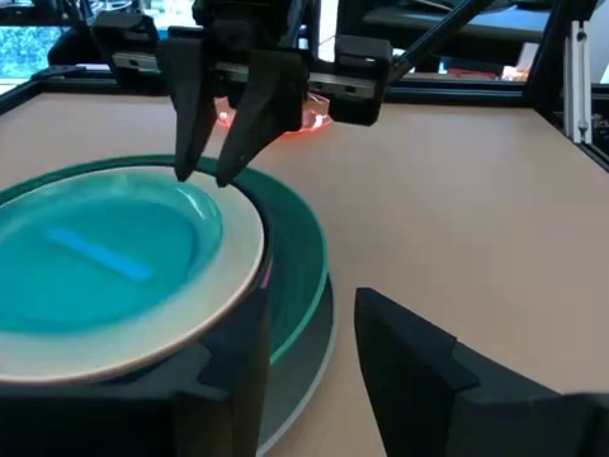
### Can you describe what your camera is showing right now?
A stack of round dishes, with a teal one with a pale rim on top, sits on a beige table between a black gripper at the bottom edge and another black gripper reaching in from above.

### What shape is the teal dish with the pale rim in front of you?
It is round.

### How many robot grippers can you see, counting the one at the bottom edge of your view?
Two grippers

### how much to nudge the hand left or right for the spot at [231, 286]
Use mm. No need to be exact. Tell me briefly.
31 millimetres left.

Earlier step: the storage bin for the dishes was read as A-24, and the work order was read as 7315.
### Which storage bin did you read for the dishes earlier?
Bin A-24

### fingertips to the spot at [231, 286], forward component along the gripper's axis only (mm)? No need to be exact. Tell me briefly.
Around 90 millimetres to go.

